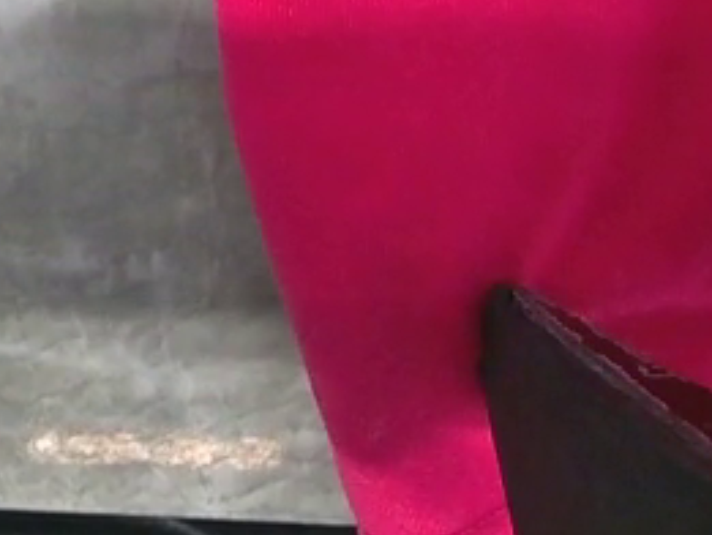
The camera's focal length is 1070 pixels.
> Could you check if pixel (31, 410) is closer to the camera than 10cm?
No
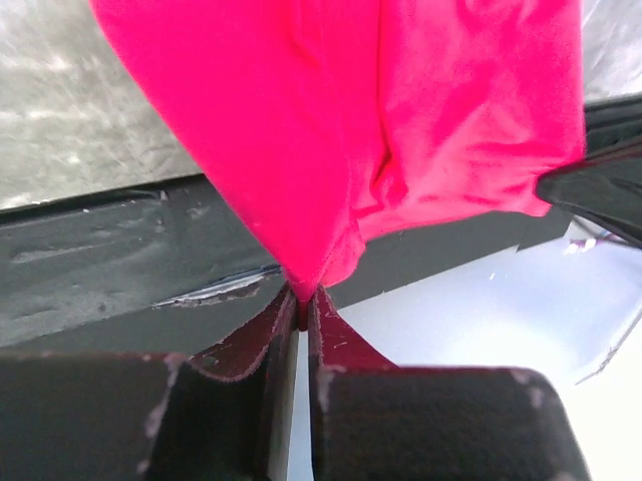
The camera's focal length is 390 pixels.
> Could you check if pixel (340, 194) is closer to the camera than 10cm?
No
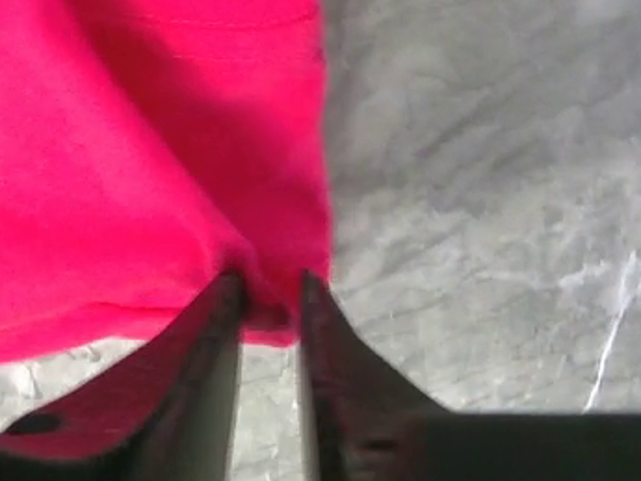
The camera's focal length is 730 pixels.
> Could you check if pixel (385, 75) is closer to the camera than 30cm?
Yes
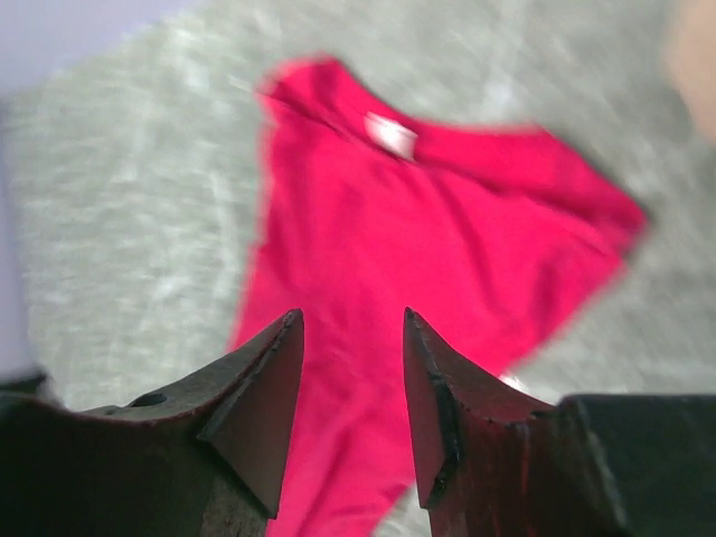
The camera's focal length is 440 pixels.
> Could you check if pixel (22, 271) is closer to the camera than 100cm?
Yes
